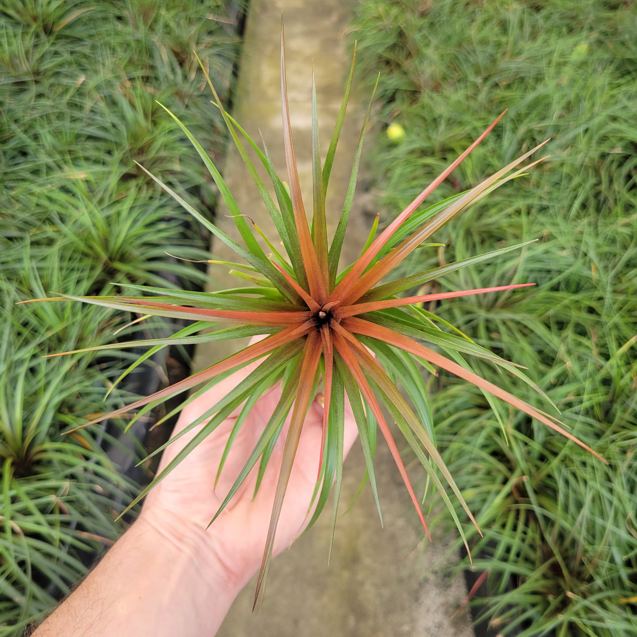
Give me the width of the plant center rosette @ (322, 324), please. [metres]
0.266m
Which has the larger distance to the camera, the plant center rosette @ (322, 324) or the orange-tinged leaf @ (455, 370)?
the plant center rosette
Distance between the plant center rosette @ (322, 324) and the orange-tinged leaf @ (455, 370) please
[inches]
3.0in
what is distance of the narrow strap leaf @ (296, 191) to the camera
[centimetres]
21.7cm
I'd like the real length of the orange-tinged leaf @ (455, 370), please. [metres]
0.129m
